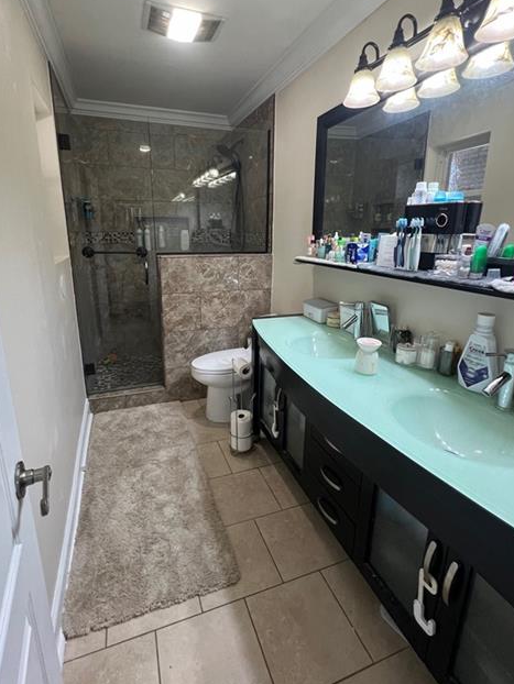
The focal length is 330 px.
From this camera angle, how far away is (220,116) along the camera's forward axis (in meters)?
2.87

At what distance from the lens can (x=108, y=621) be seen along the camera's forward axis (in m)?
1.27

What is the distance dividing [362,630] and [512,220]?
59.4 inches

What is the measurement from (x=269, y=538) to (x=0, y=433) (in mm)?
1372

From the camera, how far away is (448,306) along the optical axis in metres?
1.34

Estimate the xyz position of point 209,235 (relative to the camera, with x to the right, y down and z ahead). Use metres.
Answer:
(-0.42, -0.95, 2.86)

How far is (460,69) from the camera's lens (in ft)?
3.80

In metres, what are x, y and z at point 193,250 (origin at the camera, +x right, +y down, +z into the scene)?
(-0.53, -0.77, 2.68)

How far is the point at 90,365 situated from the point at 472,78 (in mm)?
2760

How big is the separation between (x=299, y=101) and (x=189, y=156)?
3.82 ft

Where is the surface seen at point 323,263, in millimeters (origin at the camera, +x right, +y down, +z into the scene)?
(351, -437, 1802)

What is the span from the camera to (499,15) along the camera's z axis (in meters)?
0.91

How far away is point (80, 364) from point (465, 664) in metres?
2.38

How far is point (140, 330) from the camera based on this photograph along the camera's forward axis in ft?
9.67

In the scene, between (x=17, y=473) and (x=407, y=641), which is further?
(x=407, y=641)

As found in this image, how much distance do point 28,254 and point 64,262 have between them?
0.85m

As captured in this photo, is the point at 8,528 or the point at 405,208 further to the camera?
the point at 405,208

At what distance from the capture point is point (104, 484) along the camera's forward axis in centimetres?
187

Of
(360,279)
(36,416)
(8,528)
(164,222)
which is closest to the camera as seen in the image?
(8,528)

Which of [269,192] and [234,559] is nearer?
[234,559]

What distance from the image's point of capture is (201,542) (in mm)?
1572

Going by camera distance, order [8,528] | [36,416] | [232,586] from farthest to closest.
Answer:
[232,586] → [36,416] → [8,528]

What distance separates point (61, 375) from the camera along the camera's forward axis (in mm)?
1660
